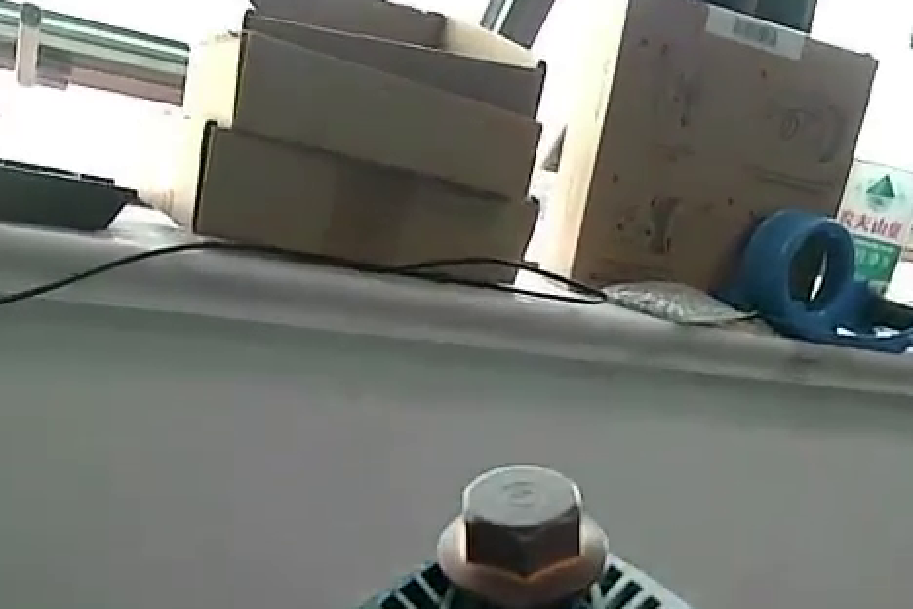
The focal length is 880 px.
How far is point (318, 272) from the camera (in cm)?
40.9
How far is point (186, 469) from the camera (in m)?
0.429
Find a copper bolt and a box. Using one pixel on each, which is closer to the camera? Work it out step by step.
Copper bolt: at (521, 547), depth ≈ 10.5 cm
Box: at (716, 118), depth ≈ 53.5 cm
Comparison: 10.5 < 53.5
Closer to the camera: copper bolt
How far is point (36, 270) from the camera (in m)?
0.351
